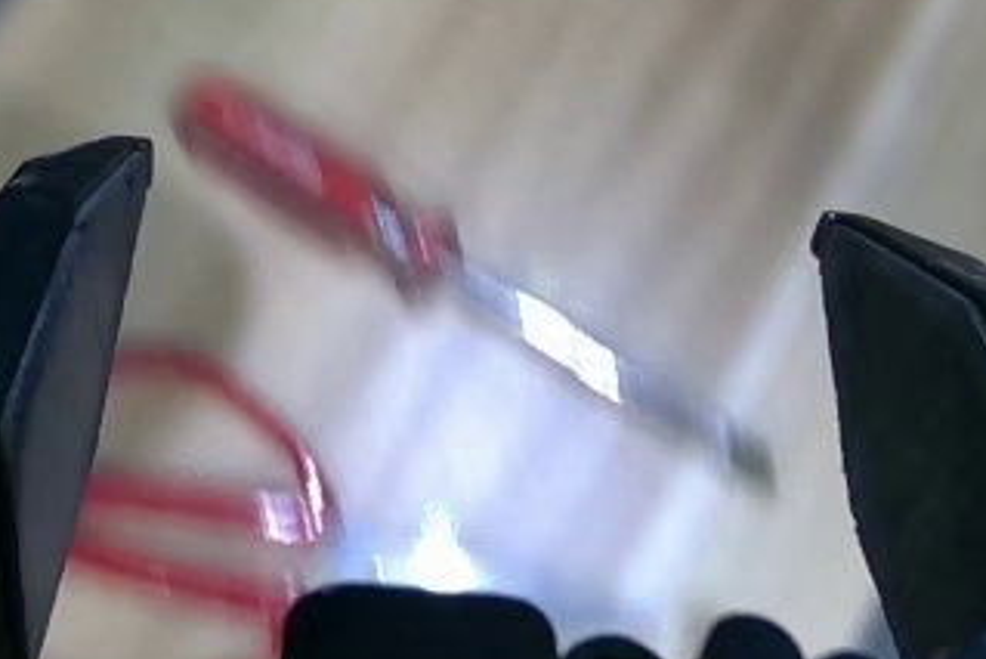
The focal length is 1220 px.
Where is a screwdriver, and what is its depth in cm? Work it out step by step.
Position in the image: (230, 128)
Edges: (184, 96), (773, 483)
Size in the image = √((773 − 184)² + (483 − 96)²) = 705 px
Real size ≈ 19.5 cm
Depth = focal length × real size / size in the image = 1220 × 19.5 / 705 = 33.7 cm
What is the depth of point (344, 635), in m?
0.063
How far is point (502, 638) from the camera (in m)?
0.064
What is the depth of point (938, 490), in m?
0.098
